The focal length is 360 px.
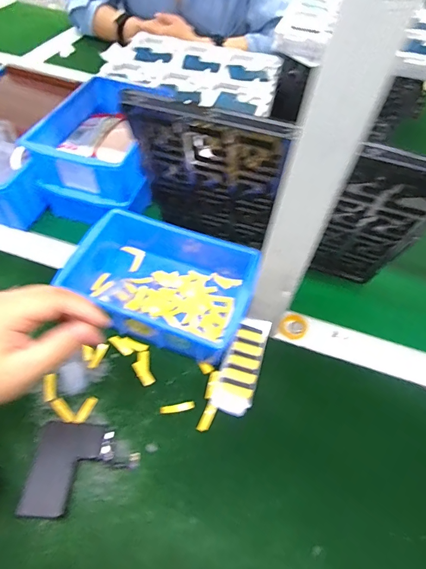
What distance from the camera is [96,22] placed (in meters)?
0.864

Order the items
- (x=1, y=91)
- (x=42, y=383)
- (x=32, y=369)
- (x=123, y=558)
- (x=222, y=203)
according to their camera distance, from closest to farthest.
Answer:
(x=32, y=369) < (x=123, y=558) < (x=42, y=383) < (x=222, y=203) < (x=1, y=91)

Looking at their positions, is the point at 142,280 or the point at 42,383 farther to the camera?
the point at 142,280

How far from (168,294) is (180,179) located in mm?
137

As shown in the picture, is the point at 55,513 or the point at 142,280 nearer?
the point at 55,513

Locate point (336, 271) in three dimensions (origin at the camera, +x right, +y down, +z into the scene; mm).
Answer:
(165, -18, 483)

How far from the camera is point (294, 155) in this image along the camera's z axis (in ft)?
0.824

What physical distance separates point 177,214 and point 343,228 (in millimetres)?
207

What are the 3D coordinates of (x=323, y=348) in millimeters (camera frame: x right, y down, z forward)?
(130, 76, 428)

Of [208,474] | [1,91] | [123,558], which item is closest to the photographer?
[123,558]

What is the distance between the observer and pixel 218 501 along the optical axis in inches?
12.92

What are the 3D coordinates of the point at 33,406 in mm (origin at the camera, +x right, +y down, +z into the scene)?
(-181, 123, 366)

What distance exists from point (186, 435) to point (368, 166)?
0.298 meters

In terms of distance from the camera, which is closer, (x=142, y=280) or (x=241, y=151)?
(x=241, y=151)

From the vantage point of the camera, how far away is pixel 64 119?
0.489 metres

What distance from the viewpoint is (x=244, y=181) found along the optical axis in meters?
0.366

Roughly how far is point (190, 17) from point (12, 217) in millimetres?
651

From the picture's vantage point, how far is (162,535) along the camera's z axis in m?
0.310

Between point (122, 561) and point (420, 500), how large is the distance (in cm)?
26.8

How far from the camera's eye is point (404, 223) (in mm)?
347

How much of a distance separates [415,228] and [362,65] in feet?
0.639

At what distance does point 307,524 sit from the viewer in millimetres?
320

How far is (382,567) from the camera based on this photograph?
30.9 cm
